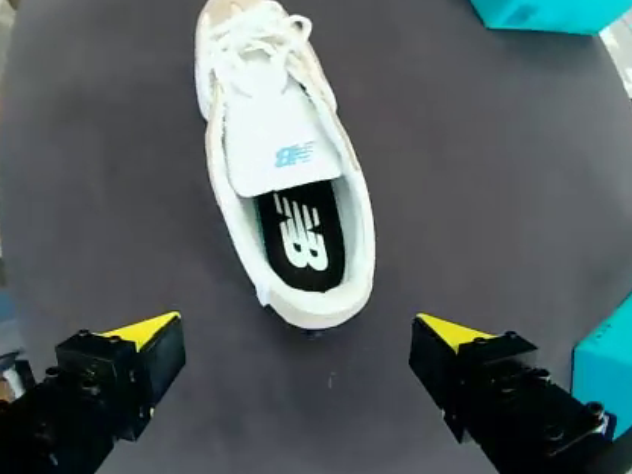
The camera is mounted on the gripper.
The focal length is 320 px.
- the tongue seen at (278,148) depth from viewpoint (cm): 18
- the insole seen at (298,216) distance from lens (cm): 23
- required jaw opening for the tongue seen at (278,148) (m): 0.06
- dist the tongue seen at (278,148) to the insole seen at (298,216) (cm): 7
